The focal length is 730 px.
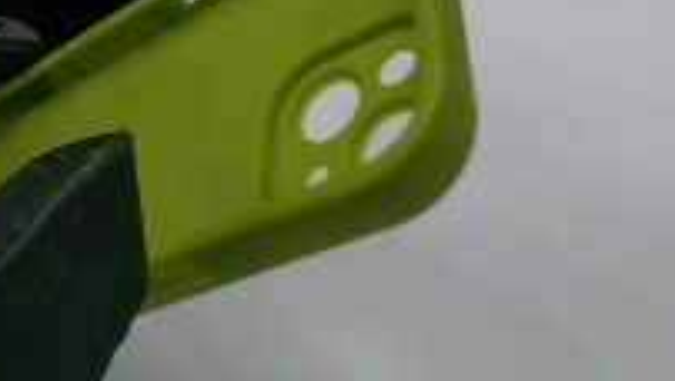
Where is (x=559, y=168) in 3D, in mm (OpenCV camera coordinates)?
(97, -10, 311)

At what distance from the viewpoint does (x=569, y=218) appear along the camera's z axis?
290 mm

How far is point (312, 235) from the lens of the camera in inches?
4.21

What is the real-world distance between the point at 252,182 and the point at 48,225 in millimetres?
59

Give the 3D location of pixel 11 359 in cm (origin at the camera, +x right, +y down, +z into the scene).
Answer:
(-2.9, 1.5, 6.8)

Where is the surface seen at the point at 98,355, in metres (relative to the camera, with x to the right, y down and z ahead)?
(-0.026, 0.018, 0.085)

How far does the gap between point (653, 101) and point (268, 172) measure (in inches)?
10.14

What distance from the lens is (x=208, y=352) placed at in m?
0.282

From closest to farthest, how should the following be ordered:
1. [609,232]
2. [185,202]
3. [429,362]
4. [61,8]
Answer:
1. [185,202]
2. [429,362]
3. [609,232]
4. [61,8]

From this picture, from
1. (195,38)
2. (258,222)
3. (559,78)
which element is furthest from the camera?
(559,78)

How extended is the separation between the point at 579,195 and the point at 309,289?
0.117 m

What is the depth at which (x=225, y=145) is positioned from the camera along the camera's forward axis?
0.141 meters

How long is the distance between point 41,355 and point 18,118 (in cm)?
14.2

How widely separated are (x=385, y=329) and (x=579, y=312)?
0.230 ft

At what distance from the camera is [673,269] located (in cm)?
26.3

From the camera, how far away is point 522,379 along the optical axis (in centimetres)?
24.6

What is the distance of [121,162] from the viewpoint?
0.290 feet

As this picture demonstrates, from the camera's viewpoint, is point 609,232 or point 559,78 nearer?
point 609,232

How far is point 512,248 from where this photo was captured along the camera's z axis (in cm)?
28.5

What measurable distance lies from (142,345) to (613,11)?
0.292 meters

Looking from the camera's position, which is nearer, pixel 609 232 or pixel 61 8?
pixel 609 232

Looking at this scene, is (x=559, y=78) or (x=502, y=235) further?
(x=559, y=78)

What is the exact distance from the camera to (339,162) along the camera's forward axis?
0.119 m
